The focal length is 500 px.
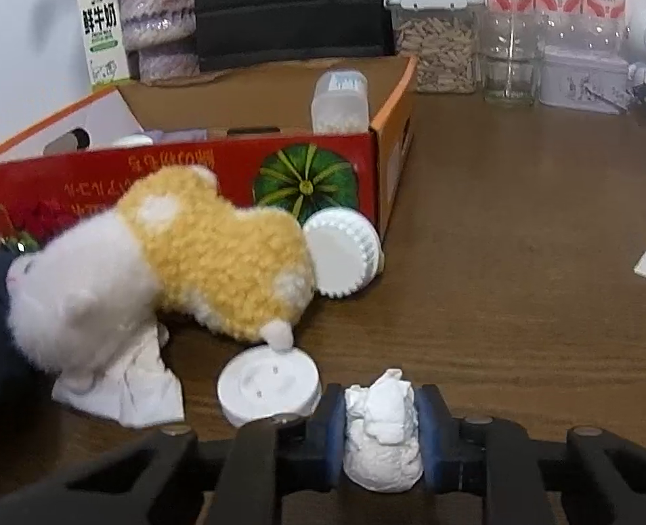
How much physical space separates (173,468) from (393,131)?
25.2 centimetres

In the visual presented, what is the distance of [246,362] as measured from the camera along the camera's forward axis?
0.662 feet

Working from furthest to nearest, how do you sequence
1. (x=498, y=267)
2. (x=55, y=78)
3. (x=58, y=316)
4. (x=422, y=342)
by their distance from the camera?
(x=55, y=78) → (x=498, y=267) → (x=422, y=342) → (x=58, y=316)

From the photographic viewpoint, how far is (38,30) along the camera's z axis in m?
0.820

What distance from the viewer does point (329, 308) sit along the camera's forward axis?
245mm

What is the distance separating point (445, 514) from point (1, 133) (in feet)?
4.025

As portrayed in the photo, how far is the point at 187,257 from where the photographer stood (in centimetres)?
20.3

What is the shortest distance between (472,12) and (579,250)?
389 millimetres

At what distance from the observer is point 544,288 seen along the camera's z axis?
0.781 ft

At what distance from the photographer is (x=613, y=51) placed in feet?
1.733

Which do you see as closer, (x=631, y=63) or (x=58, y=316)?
(x=58, y=316)

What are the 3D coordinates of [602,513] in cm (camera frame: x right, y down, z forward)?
(4.1, 3.8, 6.0)

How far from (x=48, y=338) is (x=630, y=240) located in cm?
31.1

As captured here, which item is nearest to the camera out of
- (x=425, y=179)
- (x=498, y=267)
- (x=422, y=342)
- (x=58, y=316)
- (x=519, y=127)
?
(x=58, y=316)

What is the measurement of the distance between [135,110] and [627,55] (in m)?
0.611

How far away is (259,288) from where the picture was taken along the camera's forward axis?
0.662ft

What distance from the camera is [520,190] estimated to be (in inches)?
13.22

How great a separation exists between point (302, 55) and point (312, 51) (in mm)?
15

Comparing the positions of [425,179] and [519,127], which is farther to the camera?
[519,127]

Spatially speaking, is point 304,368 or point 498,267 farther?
point 498,267

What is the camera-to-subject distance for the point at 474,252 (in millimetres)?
273

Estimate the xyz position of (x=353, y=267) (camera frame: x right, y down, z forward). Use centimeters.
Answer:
(1.4, 0.2, 23.3)

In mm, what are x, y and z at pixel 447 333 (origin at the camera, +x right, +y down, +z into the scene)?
(55, 32, 219)
